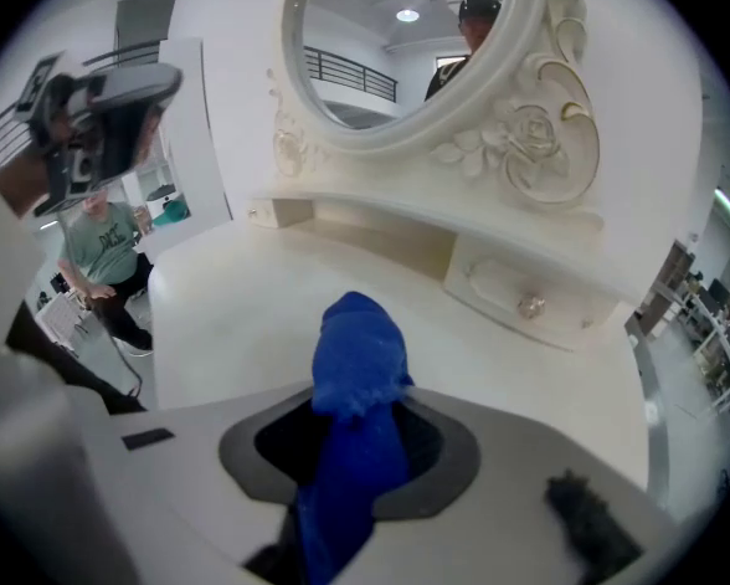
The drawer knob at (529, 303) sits 5.4 in from the camera.
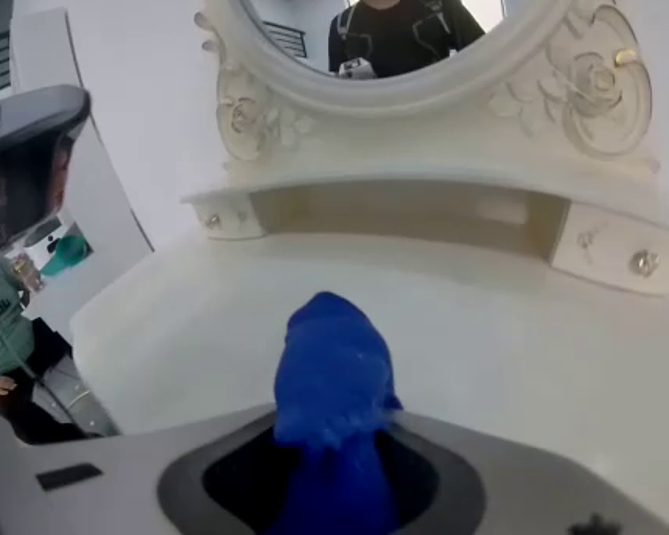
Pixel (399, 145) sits 11.9 in from the camera.
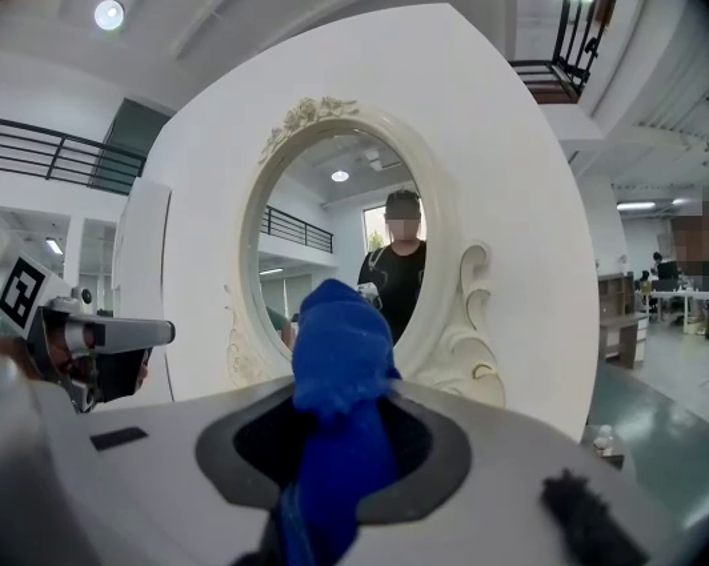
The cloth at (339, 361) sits 3.3 in from the camera.
